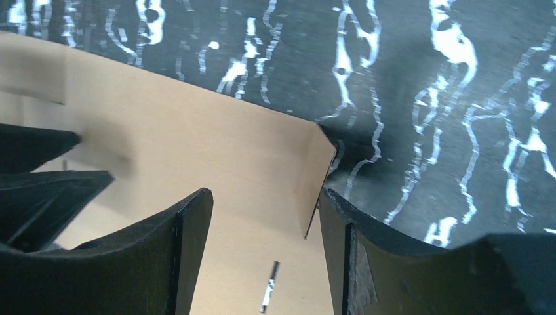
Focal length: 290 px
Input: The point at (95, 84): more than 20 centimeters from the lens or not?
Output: Yes.
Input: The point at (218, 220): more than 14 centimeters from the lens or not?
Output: Yes.
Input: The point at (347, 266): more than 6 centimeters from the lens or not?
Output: Yes.
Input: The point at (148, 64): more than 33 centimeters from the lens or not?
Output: No.
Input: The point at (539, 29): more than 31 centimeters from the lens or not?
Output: No.
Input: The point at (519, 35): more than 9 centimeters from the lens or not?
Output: Yes.
